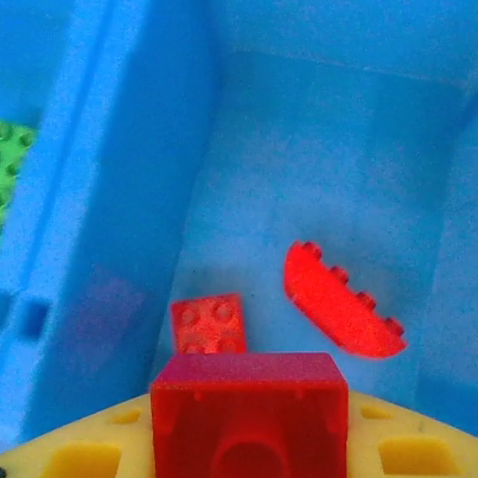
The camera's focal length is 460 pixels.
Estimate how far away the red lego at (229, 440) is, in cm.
6.9
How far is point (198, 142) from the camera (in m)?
0.230
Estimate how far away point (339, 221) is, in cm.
23.5
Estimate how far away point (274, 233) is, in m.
0.236
